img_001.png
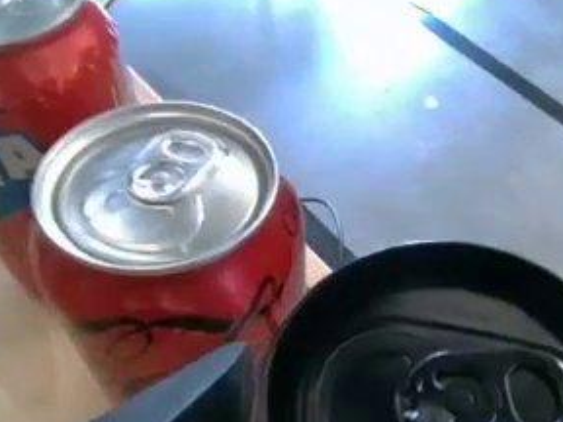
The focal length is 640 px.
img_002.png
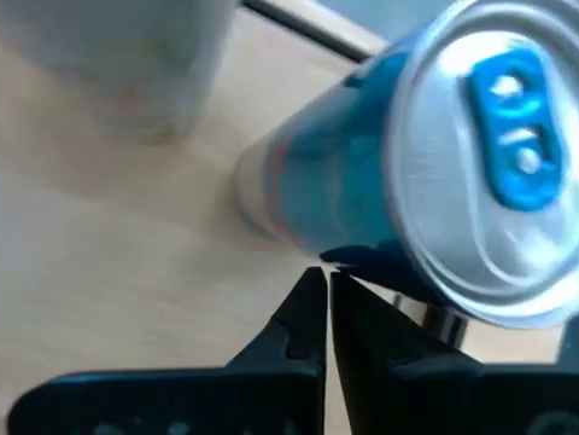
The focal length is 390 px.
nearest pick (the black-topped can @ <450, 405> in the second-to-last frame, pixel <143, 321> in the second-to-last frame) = The black-topped can @ <450, 405> in the second-to-last frame
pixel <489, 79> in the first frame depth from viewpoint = 190 centimeters
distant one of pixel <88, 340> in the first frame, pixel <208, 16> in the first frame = Pixel <208, 16> in the first frame
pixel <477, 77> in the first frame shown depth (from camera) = 190 centimeters
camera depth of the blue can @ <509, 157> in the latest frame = 7 centimeters
